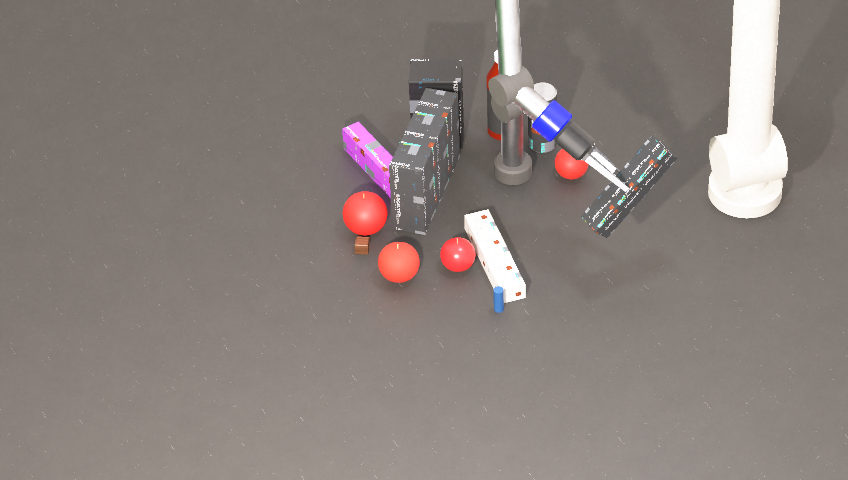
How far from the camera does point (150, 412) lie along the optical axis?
3.718 metres

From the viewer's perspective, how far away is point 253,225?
4.038m

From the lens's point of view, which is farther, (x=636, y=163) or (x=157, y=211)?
(x=157, y=211)

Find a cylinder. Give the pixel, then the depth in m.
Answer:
(498, 299), 3.836 m

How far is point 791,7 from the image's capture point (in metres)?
4.444

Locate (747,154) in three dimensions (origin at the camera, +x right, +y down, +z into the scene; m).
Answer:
(0.574, -0.152, 3.937)

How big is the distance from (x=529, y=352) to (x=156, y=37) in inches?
44.84

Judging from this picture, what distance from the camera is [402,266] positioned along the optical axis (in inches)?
152.51

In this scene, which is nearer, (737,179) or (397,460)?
(397,460)

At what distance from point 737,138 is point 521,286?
46.9 centimetres

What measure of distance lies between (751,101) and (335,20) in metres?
0.981

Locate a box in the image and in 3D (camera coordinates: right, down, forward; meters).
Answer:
[424,161], at (0.001, -0.139, 3.915)

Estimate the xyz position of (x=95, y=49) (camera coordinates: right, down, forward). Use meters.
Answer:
(-0.655, -0.380, 4.421)

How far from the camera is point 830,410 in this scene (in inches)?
144.54

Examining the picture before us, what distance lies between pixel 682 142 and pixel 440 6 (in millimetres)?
625

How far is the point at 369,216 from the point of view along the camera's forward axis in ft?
12.987

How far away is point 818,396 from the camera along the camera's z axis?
3.694 m

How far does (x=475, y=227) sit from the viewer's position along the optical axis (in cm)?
396.3
